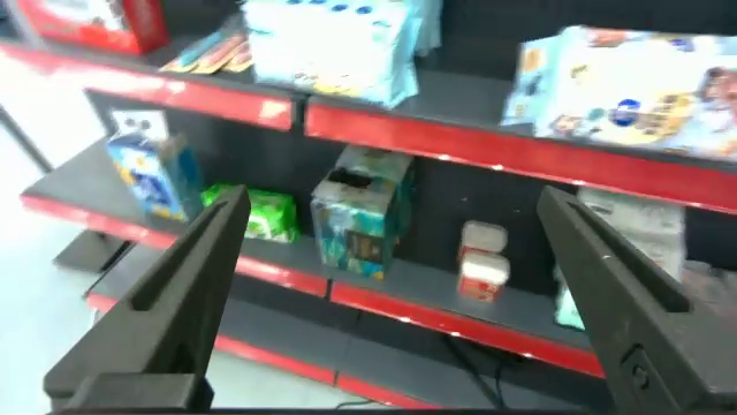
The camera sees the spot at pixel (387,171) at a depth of 70.5 cm.
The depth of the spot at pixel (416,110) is 46.9 cm.
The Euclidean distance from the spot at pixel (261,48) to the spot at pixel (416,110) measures 21.1 cm.
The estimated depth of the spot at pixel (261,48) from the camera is 47.5 cm.
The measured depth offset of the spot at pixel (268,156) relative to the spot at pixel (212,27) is 27.9 cm.
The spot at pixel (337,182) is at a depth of 67.5 cm.
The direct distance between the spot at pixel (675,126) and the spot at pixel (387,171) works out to 42.6 cm.
